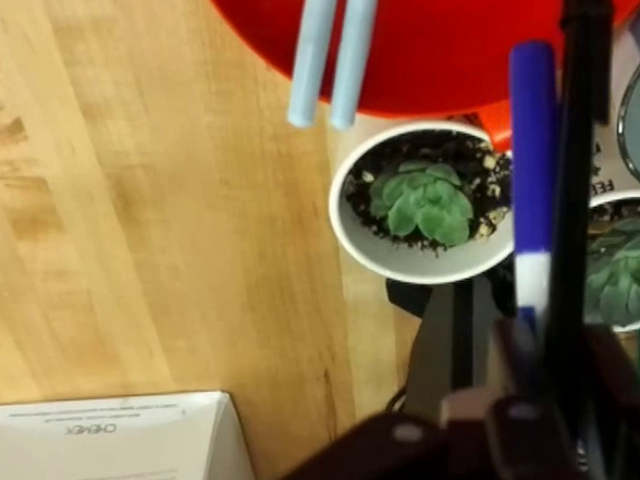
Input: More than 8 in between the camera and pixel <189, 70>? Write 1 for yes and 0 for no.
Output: 1
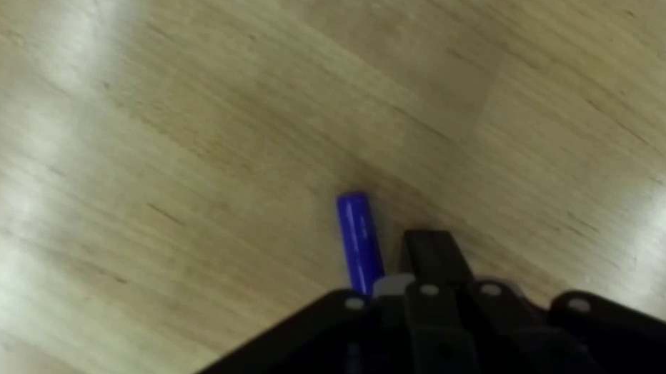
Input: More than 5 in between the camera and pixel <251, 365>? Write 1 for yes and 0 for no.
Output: 0
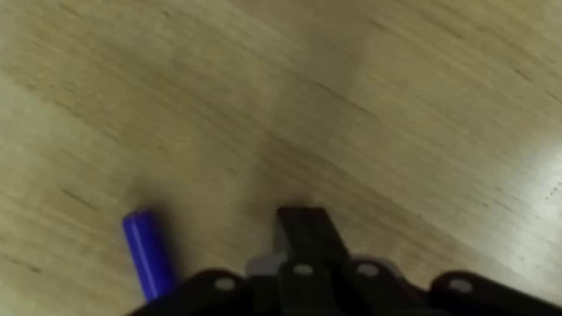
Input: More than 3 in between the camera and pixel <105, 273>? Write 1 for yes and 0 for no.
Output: 1
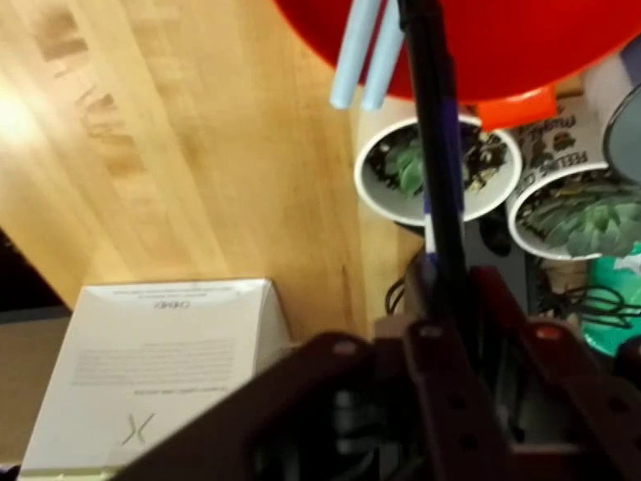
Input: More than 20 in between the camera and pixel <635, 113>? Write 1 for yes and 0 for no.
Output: 0
